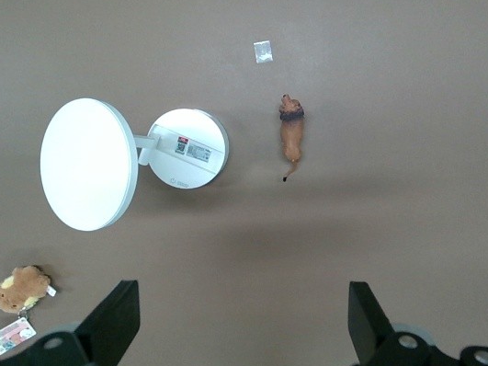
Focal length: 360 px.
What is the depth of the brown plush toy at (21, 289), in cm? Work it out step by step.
Physical size ~ 5.8 cm
Opposite edges: (9, 277), (34, 303)
Apparent size = sqrt((34 - 9)**2 + (303 - 277)**2) = 36 px
Distance = focal length * physical size / apparent size = 360 * 5.8 / 36 = 58.0 cm
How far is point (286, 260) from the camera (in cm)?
56.3
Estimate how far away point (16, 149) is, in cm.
56.3
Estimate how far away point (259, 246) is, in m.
0.563
